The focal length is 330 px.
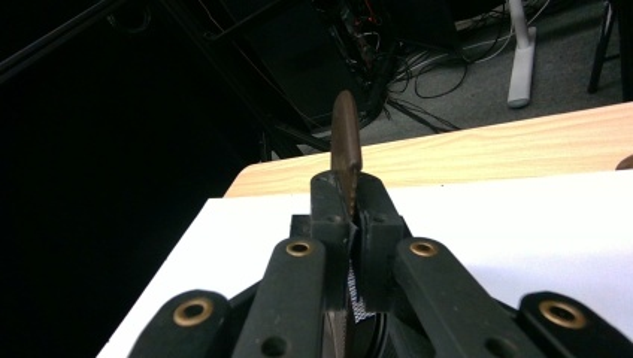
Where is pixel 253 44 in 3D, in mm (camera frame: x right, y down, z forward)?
(-274, -587, 1412)

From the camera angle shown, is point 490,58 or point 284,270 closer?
point 284,270

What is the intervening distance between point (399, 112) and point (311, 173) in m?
1.212

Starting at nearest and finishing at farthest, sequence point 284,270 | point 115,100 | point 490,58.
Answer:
point 284,270
point 115,100
point 490,58

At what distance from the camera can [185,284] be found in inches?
16.60

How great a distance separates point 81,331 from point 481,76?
177.5 cm

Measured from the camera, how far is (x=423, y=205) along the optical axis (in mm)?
302

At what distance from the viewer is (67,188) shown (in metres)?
0.988

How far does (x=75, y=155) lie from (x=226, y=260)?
892mm

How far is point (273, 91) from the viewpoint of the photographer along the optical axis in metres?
1.449

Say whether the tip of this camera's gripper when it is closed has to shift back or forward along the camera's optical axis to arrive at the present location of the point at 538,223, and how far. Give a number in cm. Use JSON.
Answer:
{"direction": "forward", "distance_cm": 12.0}

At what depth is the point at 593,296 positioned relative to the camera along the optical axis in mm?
188

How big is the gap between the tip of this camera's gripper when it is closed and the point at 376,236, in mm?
37

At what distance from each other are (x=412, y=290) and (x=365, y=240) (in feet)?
0.063

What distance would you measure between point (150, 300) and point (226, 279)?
0.139 metres

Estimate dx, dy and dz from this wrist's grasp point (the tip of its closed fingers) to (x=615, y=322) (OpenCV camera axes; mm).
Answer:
(155, 72, 64)

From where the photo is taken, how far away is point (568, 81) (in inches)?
45.25

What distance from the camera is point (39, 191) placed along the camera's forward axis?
93.2 centimetres

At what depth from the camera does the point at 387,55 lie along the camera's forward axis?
1.784 meters

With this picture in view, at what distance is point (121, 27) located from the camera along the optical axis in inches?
44.19

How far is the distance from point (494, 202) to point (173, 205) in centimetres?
123.8

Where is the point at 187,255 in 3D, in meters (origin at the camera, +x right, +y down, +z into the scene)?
(-0.185, 0.112, 0.467)

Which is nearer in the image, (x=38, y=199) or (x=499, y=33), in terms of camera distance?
(x=38, y=199)

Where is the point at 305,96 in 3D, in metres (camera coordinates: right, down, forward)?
(-0.052, -0.402, 1.588)

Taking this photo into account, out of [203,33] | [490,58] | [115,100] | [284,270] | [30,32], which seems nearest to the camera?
[284,270]

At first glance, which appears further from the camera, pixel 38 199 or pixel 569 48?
pixel 569 48

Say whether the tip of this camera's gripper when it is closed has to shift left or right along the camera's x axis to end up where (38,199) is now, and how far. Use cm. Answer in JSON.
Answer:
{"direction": "left", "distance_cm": 81.1}
